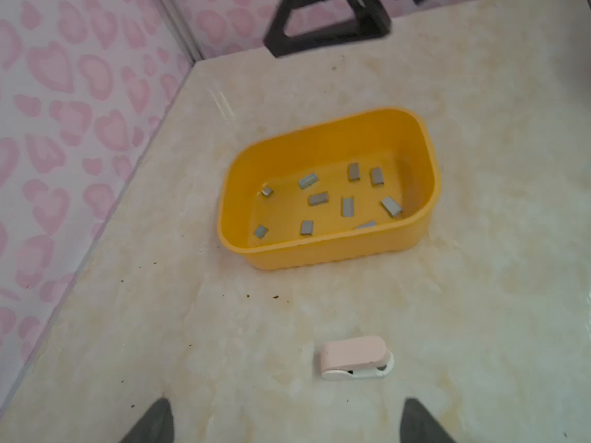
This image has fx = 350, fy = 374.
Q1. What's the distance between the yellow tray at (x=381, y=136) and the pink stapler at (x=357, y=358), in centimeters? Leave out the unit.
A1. 25.4

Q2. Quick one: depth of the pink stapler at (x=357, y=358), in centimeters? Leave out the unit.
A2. 31.9

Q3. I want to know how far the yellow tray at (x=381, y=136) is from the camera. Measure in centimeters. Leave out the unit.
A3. 43.8

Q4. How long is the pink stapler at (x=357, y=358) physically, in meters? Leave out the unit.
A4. 0.066

